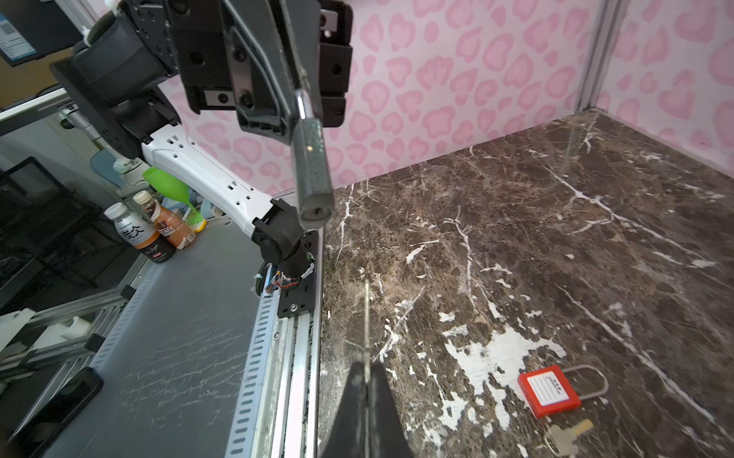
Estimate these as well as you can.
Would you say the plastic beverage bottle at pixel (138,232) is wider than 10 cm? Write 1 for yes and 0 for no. 0
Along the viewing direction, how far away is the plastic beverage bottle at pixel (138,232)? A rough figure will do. 64 cm
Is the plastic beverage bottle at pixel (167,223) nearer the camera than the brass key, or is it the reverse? the brass key
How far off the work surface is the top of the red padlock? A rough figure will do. 2 cm
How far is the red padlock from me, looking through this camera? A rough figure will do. 28 cm
